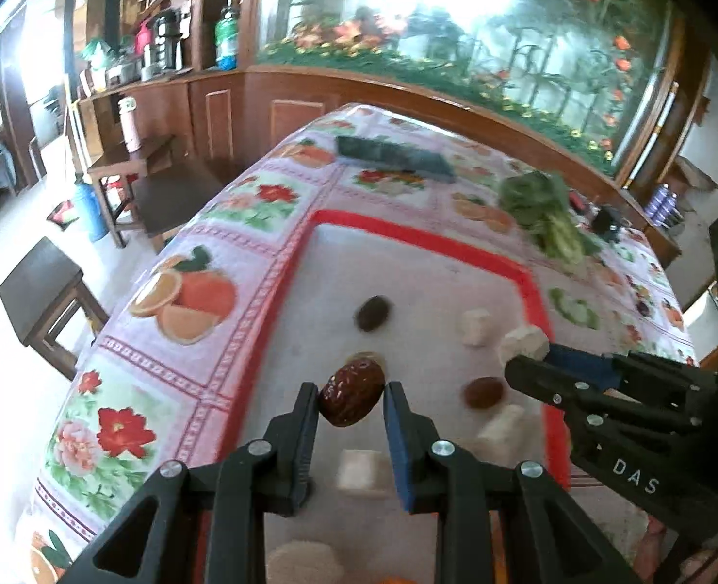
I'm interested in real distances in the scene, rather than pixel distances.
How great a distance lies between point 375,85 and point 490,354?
1128 mm

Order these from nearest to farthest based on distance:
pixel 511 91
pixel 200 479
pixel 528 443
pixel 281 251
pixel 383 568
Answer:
pixel 200 479, pixel 383 568, pixel 528 443, pixel 281 251, pixel 511 91

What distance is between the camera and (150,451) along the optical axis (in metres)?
0.120

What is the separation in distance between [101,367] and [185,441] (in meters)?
0.080

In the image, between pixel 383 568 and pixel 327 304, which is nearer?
pixel 383 568

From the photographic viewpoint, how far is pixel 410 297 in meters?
0.229

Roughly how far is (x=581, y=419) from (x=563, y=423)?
0.096 meters

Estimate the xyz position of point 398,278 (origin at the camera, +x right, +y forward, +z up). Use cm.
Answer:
(3.1, 23.8, 1.1)

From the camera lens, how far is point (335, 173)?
1.090ft

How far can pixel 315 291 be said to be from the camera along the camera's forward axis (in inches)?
8.46

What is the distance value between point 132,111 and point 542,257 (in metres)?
1.376

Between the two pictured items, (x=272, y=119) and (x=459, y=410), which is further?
(x=272, y=119)

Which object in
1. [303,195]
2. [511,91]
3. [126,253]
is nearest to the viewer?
[303,195]

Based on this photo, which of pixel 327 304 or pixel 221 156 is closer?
pixel 327 304

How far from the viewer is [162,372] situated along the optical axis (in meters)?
0.149

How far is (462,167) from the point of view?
42.6cm

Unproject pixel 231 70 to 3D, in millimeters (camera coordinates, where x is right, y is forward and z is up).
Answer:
(-518, 912, 944)

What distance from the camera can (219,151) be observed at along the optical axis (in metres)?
1.172

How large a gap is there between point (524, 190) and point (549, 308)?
0.669 feet

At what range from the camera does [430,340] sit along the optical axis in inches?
8.17

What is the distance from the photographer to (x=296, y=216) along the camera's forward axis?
26.6 centimetres

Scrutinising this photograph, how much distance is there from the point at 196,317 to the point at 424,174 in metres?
0.325

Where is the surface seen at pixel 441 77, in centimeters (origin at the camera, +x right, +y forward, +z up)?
(33.6, 94.6, 87.4)
